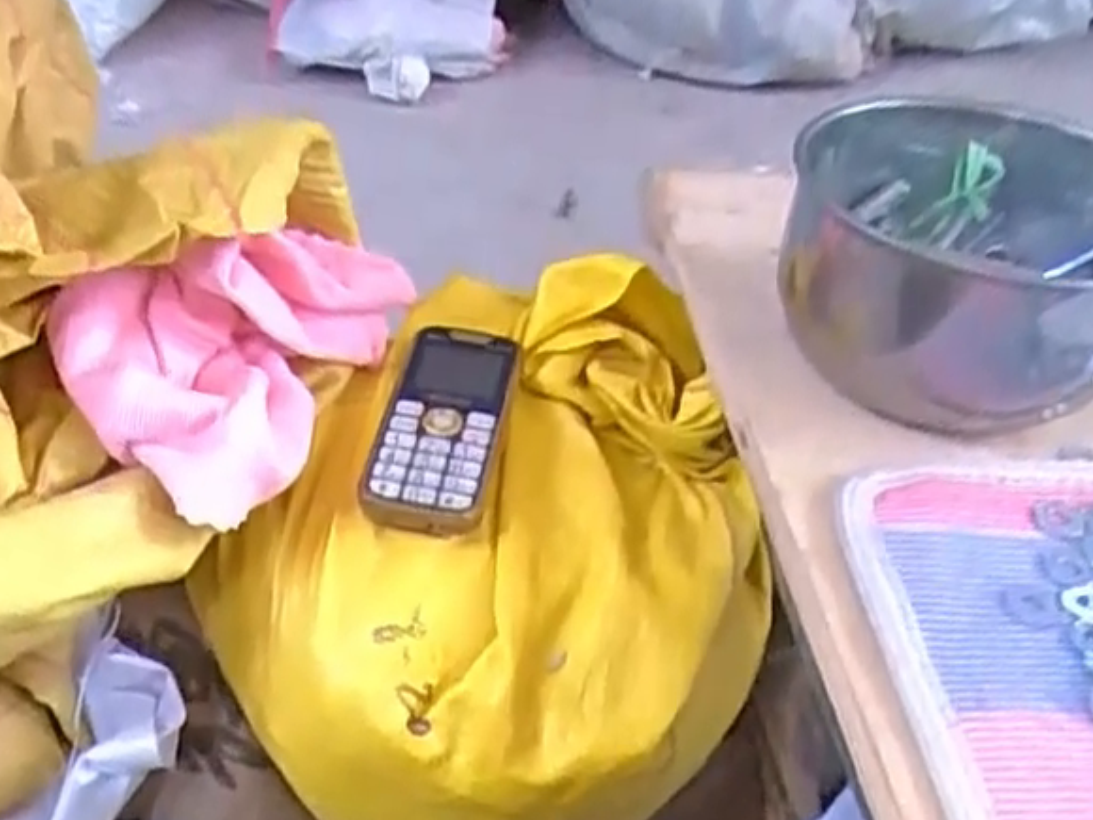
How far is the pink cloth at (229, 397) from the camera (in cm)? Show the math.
Opposite edges: (378, 253), (187, 523)
Actual size ~ 16.0 cm
Size in pixels = sqrt((378 - 187)**2 + (523 - 253)**2) = 331 px
Focal length ~ 1150 px
Depth = focal length * actual size / size in pixels = 1150 * 16.0 / 331 = 55.6 cm
